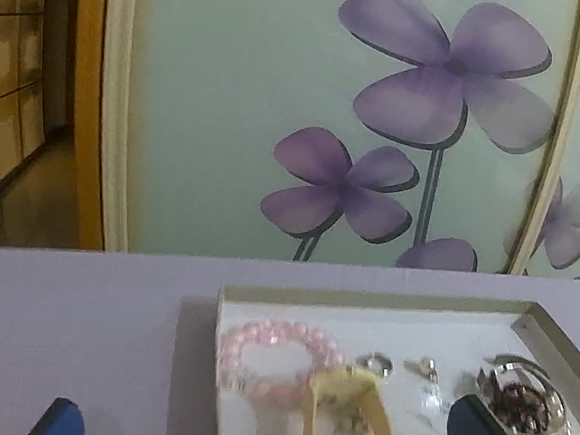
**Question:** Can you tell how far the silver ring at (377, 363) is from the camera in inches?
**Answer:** 12in.

